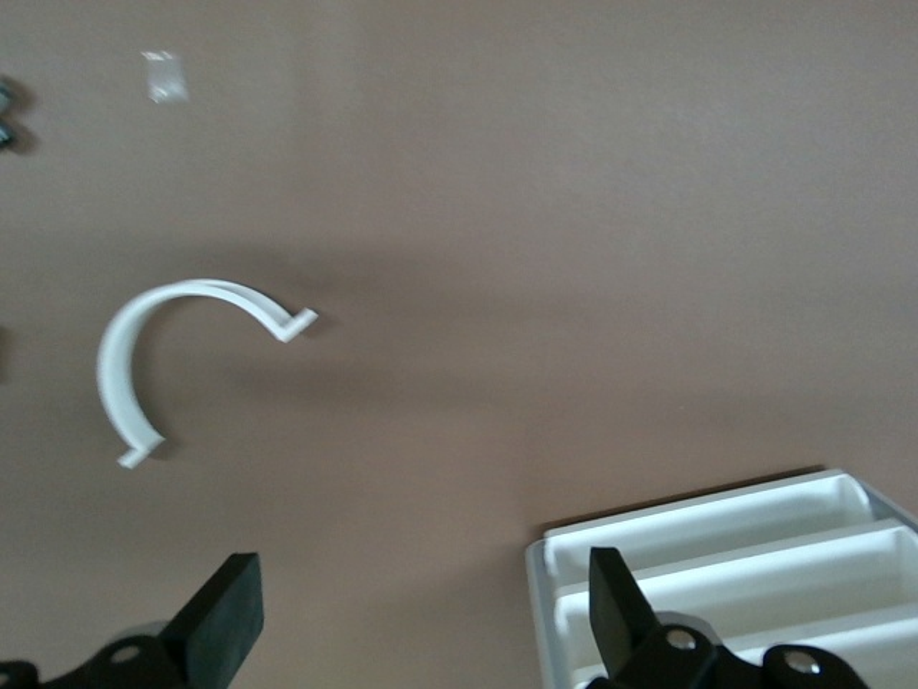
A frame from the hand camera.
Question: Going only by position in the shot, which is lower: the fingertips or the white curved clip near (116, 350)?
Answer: In the shot, the fingertips appear lower than the white curved clip near (116, 350).

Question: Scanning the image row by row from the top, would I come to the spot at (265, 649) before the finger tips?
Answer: No.

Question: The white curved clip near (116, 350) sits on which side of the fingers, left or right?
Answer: In the photo, the white curved clip near (116, 350) is found to the left of the gripper.

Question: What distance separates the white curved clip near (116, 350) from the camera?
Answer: The picture puts the white curved clip near (116, 350) at a depth of 0.426 m.

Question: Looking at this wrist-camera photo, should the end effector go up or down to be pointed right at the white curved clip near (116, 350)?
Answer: Aiming the end effector at the white curved clip near (116, 350) requires, in the camera image, a move up.

